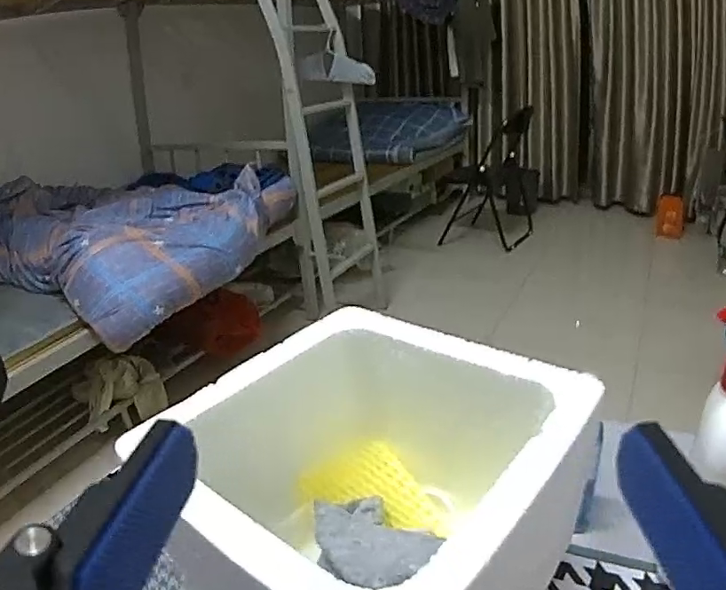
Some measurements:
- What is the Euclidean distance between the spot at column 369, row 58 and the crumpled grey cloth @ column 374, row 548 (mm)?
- roughly 4188 millimetres
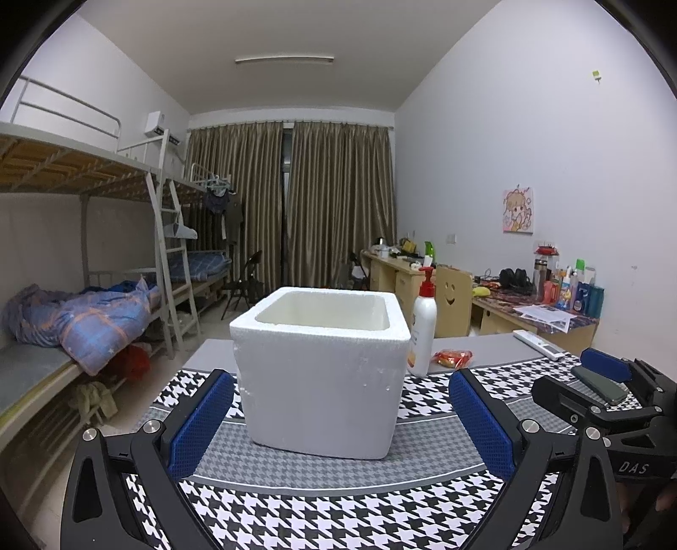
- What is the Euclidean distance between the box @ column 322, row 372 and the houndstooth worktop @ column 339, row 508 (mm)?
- roughly 144 millimetres
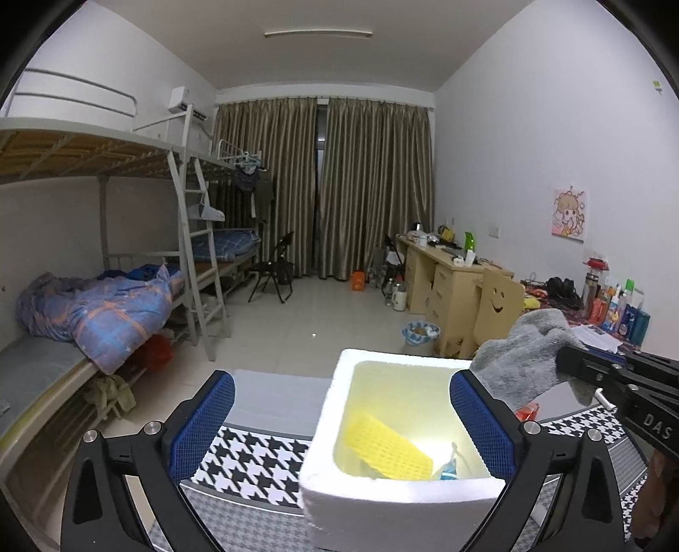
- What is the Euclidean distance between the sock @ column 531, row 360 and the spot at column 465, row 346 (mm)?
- roughly 1542 millimetres
